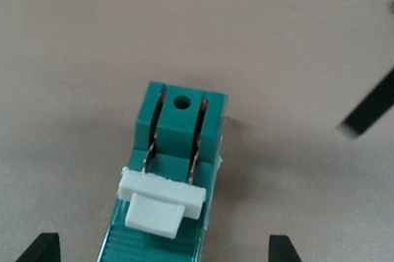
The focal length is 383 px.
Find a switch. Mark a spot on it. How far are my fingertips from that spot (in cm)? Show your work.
Where the fingertips would meet: pixel (164, 259), depth ≈ 16.4 cm
Switch: pixel (164, 170), depth ≈ 18.4 cm
Forward = object depth − fingertip depth = 18.4 − 16.4 = 2.0 cm
Right of the fingertips ≈ -0.1 cm
Down from the fingertips ≈ -3.5 cm
Straight-line distance = √(forward² + right² + down²) = √(2.0² + (-0.1)² + (-3.5)²) = 4.0 cm
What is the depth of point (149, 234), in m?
0.17
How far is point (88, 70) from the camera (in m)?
0.26
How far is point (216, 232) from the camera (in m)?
0.20
